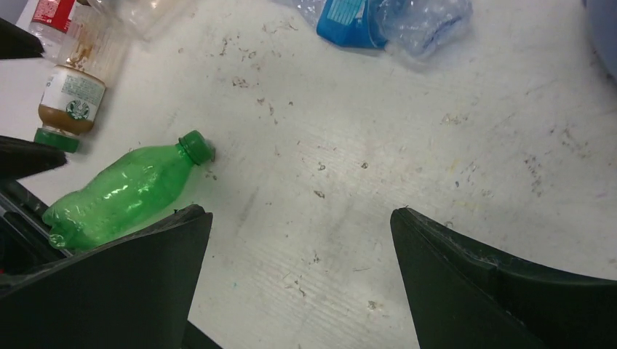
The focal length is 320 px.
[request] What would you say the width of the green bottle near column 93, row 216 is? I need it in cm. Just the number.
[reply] 5.9
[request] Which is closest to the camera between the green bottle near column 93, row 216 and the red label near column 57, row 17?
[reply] green bottle
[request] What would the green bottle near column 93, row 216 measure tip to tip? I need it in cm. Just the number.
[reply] 16.2
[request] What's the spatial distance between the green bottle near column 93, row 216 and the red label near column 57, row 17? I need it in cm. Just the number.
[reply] 26.3
